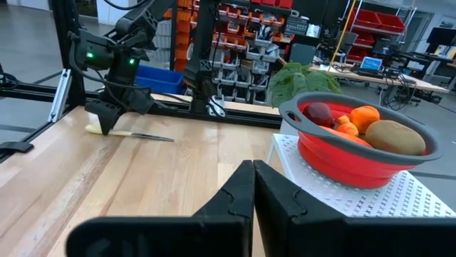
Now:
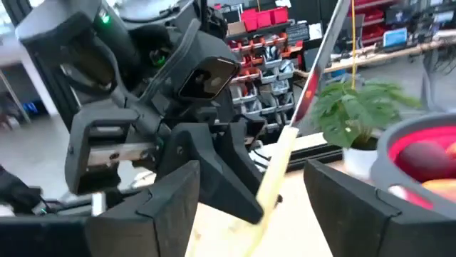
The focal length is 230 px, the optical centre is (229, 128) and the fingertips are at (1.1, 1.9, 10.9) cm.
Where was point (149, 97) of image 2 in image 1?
out of view
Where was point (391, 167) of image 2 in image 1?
[296, 110]
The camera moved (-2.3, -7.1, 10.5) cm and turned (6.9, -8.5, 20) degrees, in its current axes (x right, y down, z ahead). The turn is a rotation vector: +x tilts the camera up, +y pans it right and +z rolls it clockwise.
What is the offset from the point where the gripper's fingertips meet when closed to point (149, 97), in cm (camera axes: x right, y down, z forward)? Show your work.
Same point in image 1: out of view, so can't triangulate
Estimated depth ≈ 18.5 cm
Right of the camera = (x − centre x) × depth ÷ focal length = (149 − 229) × 18.5 ÷ 230 = -6.4 cm
Down from the camera = (y − centre y) × depth ÷ focal length = (97 − 128) × 18.5 ÷ 230 = -2.5 cm
Offset = (right, down, depth) − fingertips = (-6.4, -2.5, 18.5) − (1.1, 1.9, 10.9) = (-7.5, -4.4, 7.6) cm
Would the fingertips close on that exact spot? no
